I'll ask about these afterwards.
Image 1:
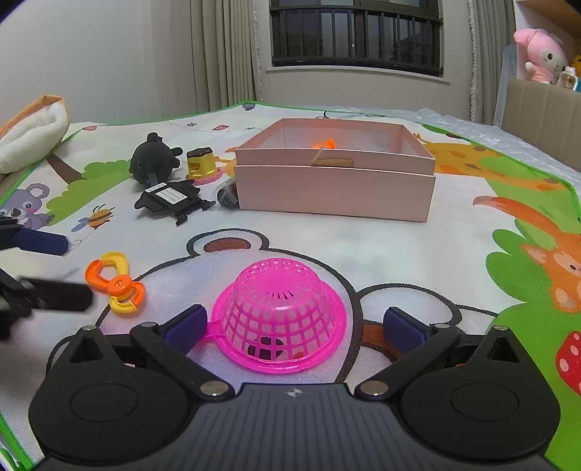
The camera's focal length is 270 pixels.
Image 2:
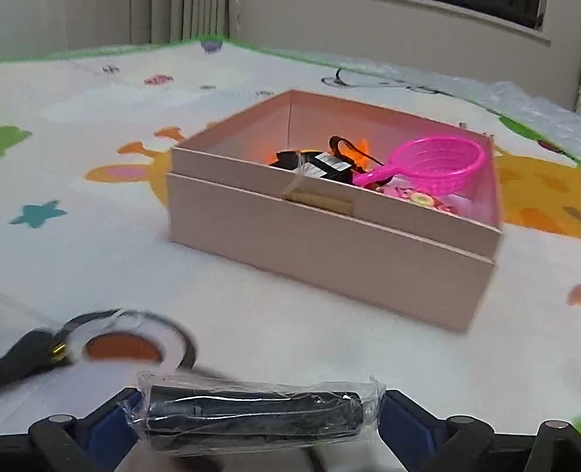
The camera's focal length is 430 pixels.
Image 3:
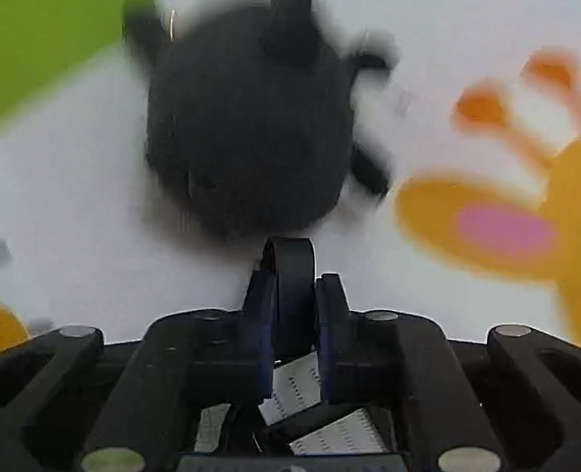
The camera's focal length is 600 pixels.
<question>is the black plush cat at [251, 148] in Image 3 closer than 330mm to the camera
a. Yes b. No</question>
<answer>a.</answer>
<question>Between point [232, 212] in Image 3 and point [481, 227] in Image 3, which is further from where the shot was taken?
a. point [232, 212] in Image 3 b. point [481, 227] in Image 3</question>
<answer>b.</answer>
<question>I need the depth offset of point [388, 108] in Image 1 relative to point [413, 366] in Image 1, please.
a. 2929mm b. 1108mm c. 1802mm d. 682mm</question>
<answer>c.</answer>
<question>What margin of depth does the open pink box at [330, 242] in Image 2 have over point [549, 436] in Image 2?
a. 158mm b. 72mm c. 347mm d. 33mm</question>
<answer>a.</answer>
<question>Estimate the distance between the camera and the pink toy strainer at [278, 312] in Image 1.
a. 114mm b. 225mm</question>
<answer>a.</answer>
